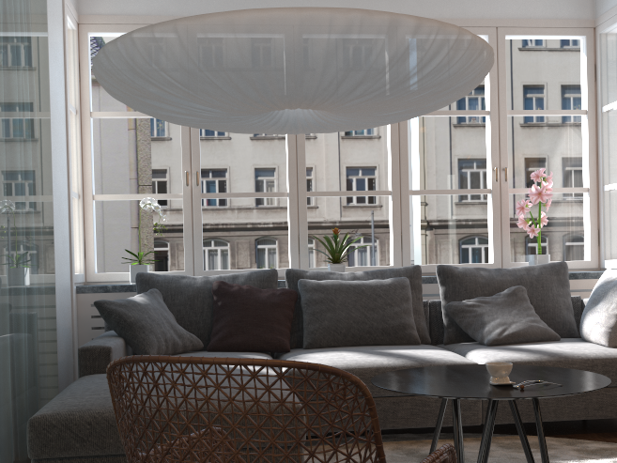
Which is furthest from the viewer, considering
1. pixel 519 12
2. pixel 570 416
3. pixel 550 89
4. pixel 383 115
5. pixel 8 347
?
pixel 550 89

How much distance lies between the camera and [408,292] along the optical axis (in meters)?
4.77

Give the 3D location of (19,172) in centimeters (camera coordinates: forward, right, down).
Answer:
(367, -127, -26)

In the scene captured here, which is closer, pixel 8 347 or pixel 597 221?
pixel 8 347

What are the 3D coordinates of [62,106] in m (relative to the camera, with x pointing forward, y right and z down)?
(4.77, -1.39, -0.71)

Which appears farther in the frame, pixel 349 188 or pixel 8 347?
pixel 349 188

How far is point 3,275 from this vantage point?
333cm

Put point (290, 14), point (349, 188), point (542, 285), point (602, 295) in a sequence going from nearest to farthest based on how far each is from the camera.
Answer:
point (290, 14), point (602, 295), point (542, 285), point (349, 188)

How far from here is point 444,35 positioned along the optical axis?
2608 mm

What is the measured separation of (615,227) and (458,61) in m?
28.7

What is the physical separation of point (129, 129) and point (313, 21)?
61194 mm

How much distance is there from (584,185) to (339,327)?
3092 centimetres

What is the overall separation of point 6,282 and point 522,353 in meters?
2.47

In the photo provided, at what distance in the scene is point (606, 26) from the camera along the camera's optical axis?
5.59 metres

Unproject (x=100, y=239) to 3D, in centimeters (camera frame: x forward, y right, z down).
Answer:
(6169, -1544, 65)

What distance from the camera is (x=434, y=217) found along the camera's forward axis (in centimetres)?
5552

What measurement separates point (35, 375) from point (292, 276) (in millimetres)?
1628

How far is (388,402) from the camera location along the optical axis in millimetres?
3956

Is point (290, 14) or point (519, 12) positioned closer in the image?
point (290, 14)

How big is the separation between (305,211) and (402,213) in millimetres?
649

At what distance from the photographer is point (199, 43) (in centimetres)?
251

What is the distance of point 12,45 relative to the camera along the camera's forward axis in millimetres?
3642

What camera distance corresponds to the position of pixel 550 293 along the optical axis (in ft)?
16.2
